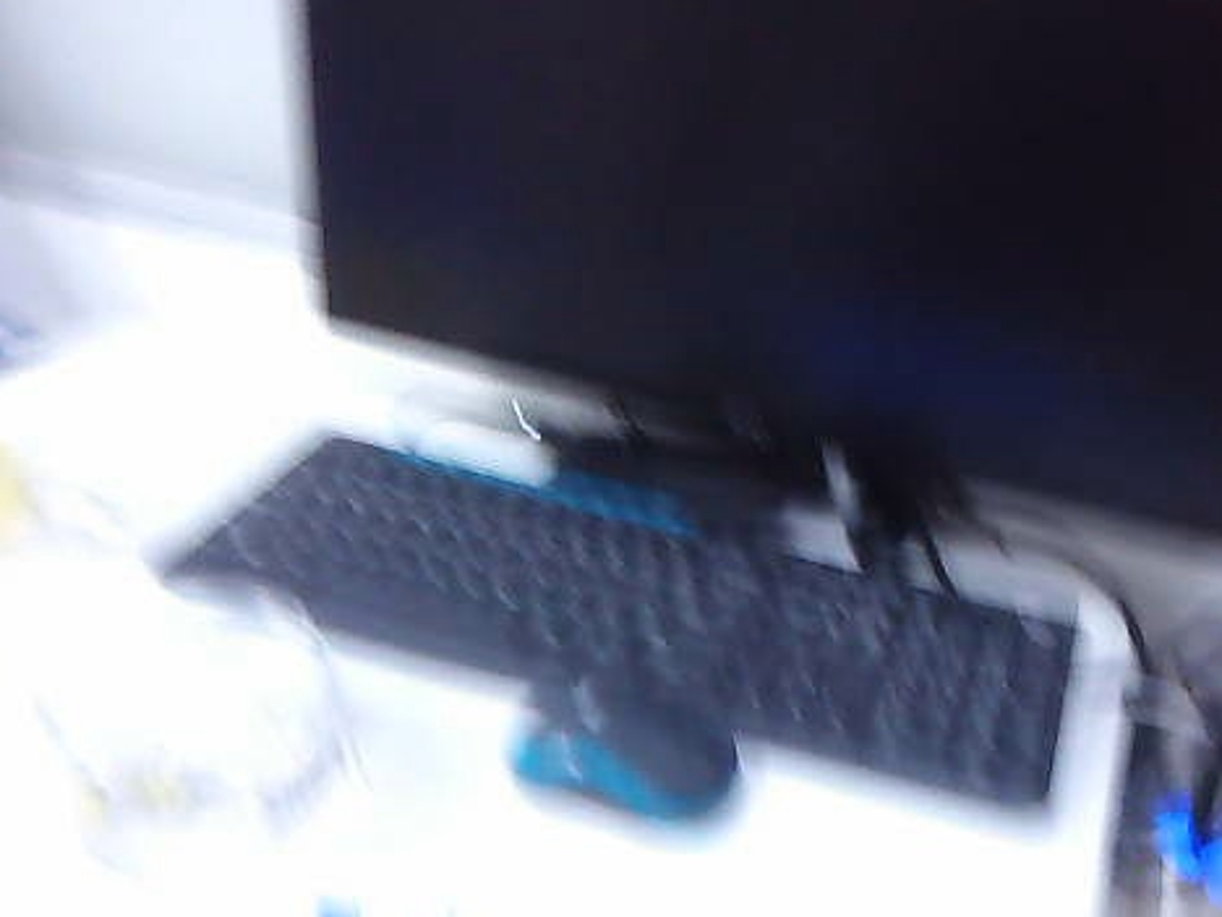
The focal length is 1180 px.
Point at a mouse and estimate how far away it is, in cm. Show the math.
Position in the image: (607, 743)
Endpoints: (537, 720), (735, 777)
Apparent size = sqrt((735 - 537)**2 + (777 - 720)**2) = 206 px
Physical size ~ 8.4 cm
Depth = focal length * physical size / apparent size = 1180 * 8.4 / 206 = 48.1 cm
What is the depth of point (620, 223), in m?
0.587
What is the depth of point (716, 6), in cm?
52.0
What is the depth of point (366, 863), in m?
0.452
